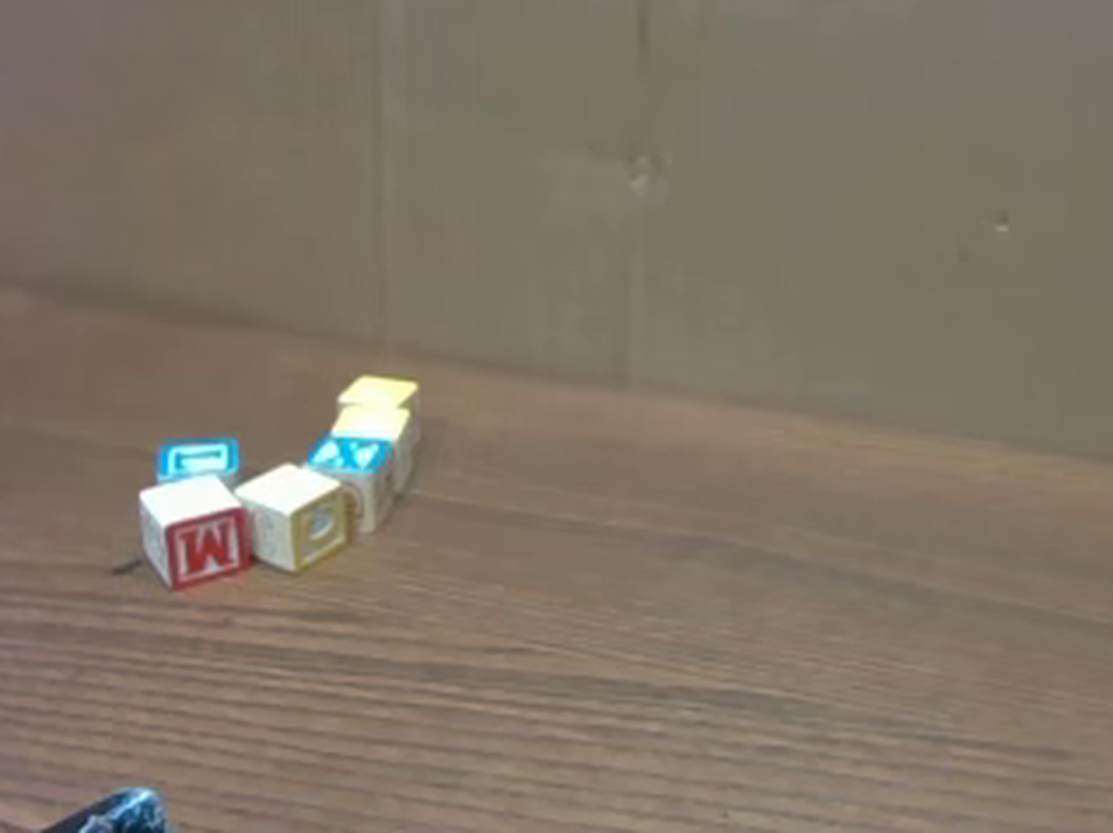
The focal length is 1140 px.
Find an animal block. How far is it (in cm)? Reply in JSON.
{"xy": [187, 512], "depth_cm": 43.0}
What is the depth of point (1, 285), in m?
0.723
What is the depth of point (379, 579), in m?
0.456
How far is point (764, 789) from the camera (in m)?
0.365
